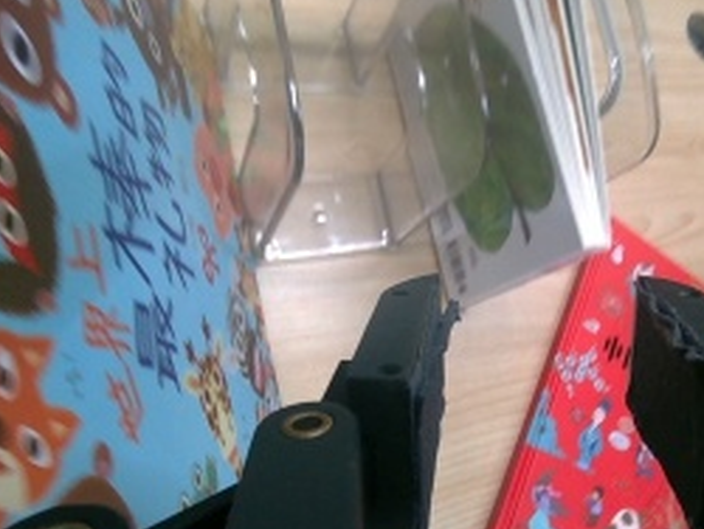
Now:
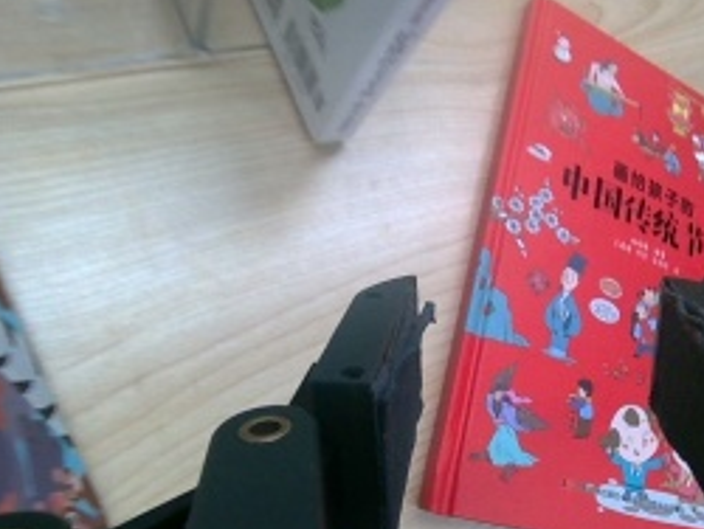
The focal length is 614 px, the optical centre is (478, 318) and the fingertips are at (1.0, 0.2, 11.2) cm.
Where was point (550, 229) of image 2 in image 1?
[590, 379]
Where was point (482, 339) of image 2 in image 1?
[535, 449]
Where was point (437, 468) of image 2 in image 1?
out of view
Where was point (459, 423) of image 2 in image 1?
[513, 502]
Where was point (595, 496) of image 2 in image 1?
out of view
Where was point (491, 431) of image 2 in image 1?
[532, 511]
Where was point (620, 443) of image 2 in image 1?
out of view
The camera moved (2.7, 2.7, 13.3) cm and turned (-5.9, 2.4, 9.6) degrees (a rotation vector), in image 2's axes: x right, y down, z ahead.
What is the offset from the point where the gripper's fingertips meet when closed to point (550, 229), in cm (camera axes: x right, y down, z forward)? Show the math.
Match in image 1: (590, 379)
Lens distortion: small
Without the rotation = (590, 379) rotated by (5.9, -2.4, -9.6) degrees = (567, 298)
Shift in y = 298 - 229 = 69 px
Pixels from centre = 298 - 318 = -20 px
Depth = (focal length · move down - pixels from centre · move ahead) / shift = (614 · 2.7 - (-20) · 13.3) / 69 = (1657.8 - (-266)) / 69 = 1923.8 / 69 = 27.9 cm
Right of the camera = (x - centre x) · depth / focal length = (550 - 478) · 27.9 / 614 = 3.3 cm
Down from the camera = (y - centre y) · depth / focal length = (229 - 318) · 27.9 / 614 = -4.0 cm
Offset = (right, down, depth) - fingertips = (3.3, -4.0, 27.9) - (1.0, 0.2, 11.2) = (2.3, -4.2, 16.7) cm
Between the fingers? no
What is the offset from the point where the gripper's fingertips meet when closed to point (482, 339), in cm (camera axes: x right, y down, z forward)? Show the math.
Match in image 1: (535, 449)
Lens distortion: small
Without the rotation = (535, 449) rotated by (5.9, -2.4, -9.6) degrees = (524, 375)
Shift in x = 524 - 482 = 42 px
Pixels from centre = 524 - 478 = 46 px
Depth = (focal length · move right - pixels from centre · move ahead) / shift = (614 · 2.7 - 46 · 13.3) / 42 = (1657.8 - 611.8) / 42 = 1046 / 42 = 24.9 cm
Right of the camera = (x - centre x) · depth / focal length = (482 - 478) · 24.9 / 614 = 0.2 cm
Down from the camera = (y - centre y) · depth / focal length = (339 - 318) · 24.9 / 614 = 0.9 cm
Offset = (right, down, depth) - fingertips = (0.2, 0.9, 24.9) - (1.0, 0.2, 11.2) = (-0.8, 0.7, 13.7) cm
Between the fingers? no
